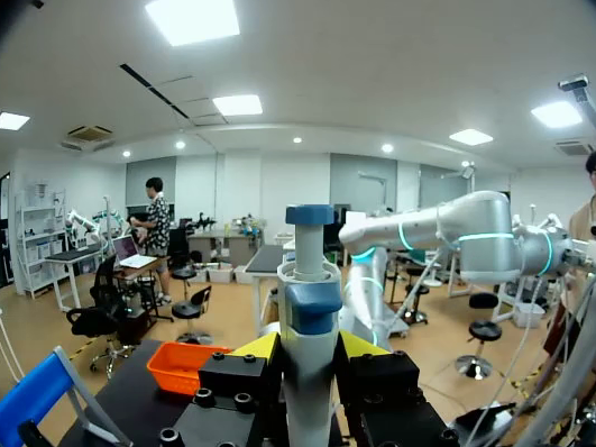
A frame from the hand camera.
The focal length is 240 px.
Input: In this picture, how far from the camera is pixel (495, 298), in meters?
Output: Roughly 1.604 m.
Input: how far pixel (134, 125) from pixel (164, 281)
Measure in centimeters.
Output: I get 253.1 cm.
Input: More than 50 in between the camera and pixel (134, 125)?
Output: Yes.
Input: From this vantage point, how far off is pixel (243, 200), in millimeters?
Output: 5094 mm, roughly.
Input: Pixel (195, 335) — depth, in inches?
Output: About 78.9 in.
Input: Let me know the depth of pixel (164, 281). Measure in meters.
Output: 2.722 m.
